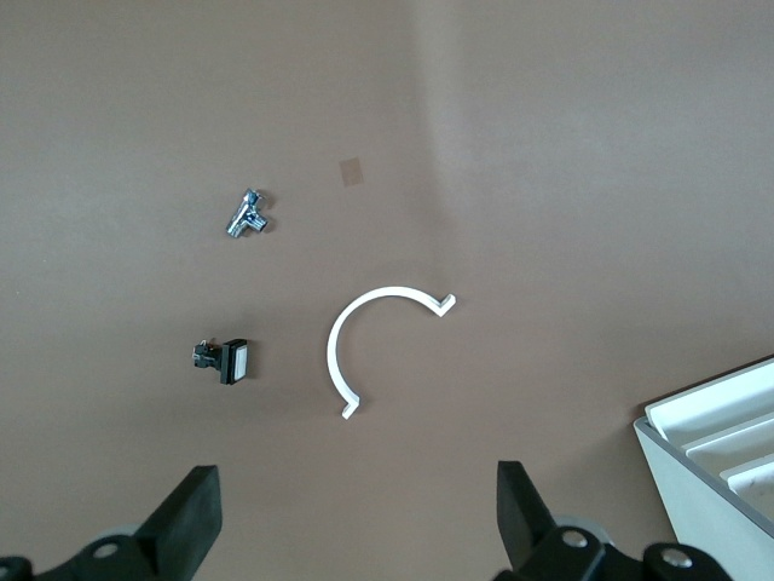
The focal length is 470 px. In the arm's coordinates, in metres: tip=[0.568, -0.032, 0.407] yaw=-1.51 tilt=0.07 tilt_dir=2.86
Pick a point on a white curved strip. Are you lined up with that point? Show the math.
White curved strip: at (388, 291)
Where the gripper would land: (390, 295)
Gap right in the picture ≈ -0.002 m
Gap up in the picture ≈ 0.004 m
Picture right, in the arm's axes = (cos(yaw), sin(yaw)) = (cos(-1.51), sin(-1.51)) = (0.061, -0.998)
Picture up, in the arm's axes = (-sin(yaw), cos(yaw)) = (0.998, 0.061)
Move = gap right × picture right + gap up × picture up = -0.002 × (0.061, -0.998) + 0.004 × (0.998, 0.061) = (0.004, 0.002) m
Target = tip + move = (0.568, -0.032) + (0.004, 0.002) = (0.572, -0.030) m
Length of the move = √(0.004² + 0.002²) = 0.004 m
Lined up (within 0.02 m)? 0.004 < 0.02, so yes
